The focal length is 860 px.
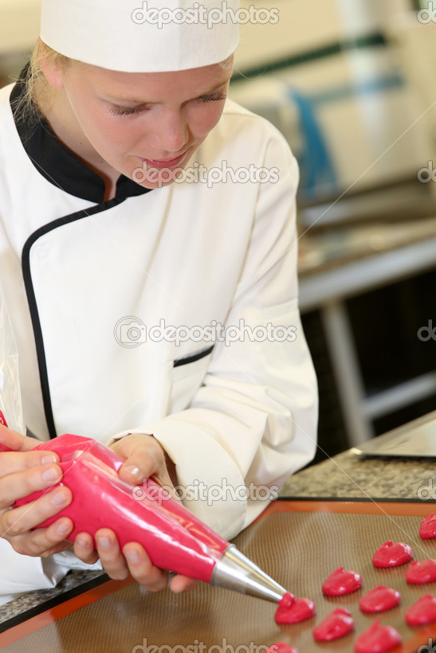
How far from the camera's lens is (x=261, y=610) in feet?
2.70

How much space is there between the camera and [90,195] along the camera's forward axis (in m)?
1.11

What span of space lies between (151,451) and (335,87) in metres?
3.06

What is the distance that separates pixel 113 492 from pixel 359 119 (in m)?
3.16

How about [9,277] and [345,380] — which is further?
[345,380]

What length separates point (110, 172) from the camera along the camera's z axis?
114 cm

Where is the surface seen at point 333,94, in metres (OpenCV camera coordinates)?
(0.49, -0.99, 3.71)

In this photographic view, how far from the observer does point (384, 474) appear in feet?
3.70

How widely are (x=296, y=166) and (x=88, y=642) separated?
0.75 m

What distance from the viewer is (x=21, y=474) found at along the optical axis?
847 mm

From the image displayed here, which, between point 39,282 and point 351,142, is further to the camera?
point 351,142

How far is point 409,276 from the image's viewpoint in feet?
9.24

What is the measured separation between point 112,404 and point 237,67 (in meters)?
2.86

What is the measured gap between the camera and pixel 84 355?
1106 mm

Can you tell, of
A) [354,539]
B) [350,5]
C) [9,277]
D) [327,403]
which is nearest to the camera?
[354,539]

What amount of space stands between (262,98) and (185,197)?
2360mm

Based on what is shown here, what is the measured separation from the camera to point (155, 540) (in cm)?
81

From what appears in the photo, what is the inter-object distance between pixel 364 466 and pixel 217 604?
388 mm

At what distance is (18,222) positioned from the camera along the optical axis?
3.60ft

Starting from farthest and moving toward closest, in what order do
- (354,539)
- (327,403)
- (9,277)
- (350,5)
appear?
(350,5)
(327,403)
(9,277)
(354,539)

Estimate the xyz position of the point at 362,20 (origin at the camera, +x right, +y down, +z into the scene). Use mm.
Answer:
(607, -1291, 3653)

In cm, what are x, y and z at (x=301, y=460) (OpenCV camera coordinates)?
(11, 18, 117)
